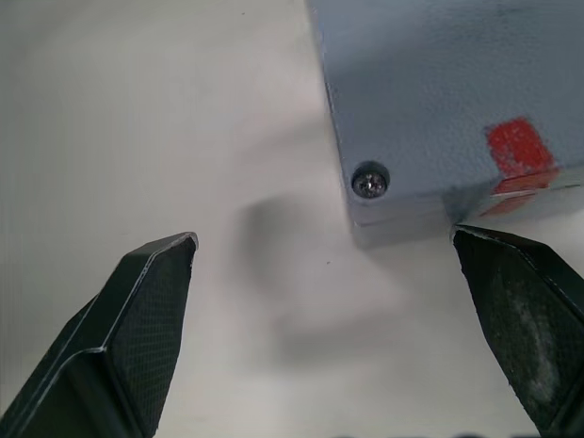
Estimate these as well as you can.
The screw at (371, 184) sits 0.080 m from the camera.
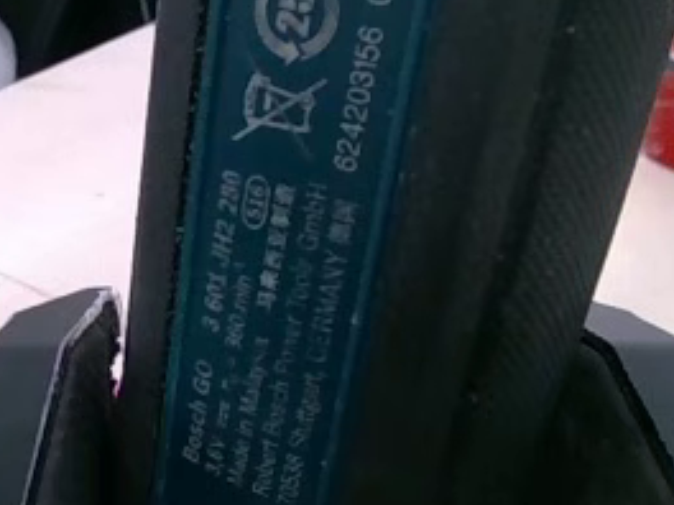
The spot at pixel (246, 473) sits 0.069 m from the camera.
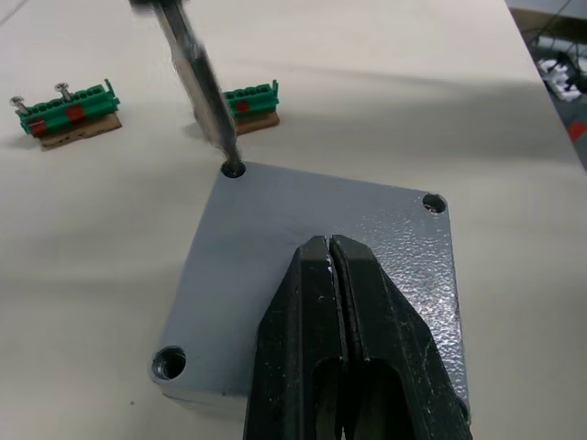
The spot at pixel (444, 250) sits 0.104 m from the camera.
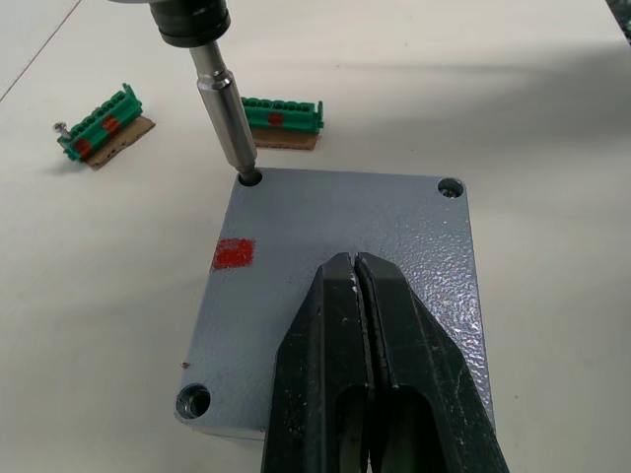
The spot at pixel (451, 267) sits 0.099 m from the camera.
